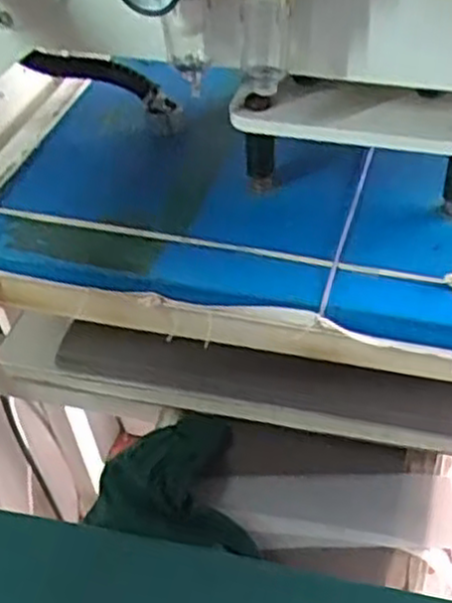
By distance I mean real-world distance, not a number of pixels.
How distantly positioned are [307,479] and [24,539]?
24.7 cm

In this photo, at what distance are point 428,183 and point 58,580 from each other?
0.37 m

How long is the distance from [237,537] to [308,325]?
186 mm

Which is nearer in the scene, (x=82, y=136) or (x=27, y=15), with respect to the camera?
(x=27, y=15)

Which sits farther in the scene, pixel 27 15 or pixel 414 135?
pixel 27 15

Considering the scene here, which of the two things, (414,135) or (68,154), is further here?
(68,154)

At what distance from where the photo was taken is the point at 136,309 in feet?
1.82

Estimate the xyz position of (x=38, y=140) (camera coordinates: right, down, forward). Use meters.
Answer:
(-0.158, -0.133, 0.687)

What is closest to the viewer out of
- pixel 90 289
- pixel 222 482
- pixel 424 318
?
pixel 424 318

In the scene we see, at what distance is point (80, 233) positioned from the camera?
1.891ft

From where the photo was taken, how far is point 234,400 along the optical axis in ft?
2.06

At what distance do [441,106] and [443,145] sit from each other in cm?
2.6

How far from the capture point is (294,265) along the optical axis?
0.53 m

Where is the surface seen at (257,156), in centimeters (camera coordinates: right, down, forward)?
(2.6, -10.8, 59.6)

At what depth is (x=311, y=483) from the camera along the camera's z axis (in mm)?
643

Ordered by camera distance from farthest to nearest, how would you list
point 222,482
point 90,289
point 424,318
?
point 222,482 → point 90,289 → point 424,318

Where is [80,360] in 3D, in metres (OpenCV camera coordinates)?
(-0.122, 0.052, 0.655)

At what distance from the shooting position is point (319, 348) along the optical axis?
0.52m

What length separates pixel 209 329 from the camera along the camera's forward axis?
0.55 metres

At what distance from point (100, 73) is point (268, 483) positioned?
367 millimetres

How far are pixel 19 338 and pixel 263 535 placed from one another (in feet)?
0.88

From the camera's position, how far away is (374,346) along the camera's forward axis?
19.83 inches

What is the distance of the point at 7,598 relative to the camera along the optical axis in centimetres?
48.2
